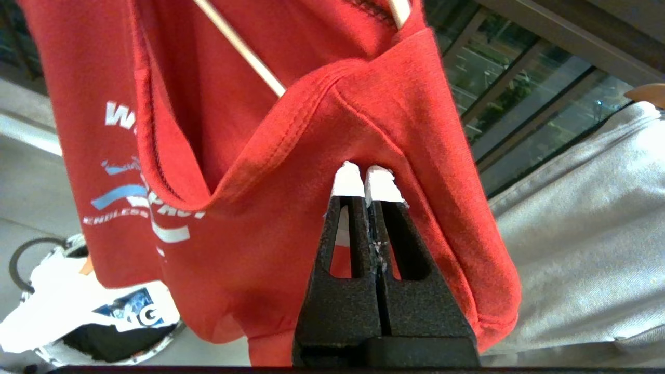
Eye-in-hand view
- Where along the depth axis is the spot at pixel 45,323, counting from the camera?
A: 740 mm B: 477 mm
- A
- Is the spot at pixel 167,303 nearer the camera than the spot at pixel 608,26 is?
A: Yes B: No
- B
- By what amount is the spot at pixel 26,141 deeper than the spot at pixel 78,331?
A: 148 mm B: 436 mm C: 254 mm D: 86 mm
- B
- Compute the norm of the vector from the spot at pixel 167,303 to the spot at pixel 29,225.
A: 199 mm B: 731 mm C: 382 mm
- B
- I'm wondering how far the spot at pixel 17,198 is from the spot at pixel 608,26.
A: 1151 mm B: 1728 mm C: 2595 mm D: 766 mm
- B
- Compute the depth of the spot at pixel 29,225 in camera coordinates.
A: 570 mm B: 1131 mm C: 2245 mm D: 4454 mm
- B
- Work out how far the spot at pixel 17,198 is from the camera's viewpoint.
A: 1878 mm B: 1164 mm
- B
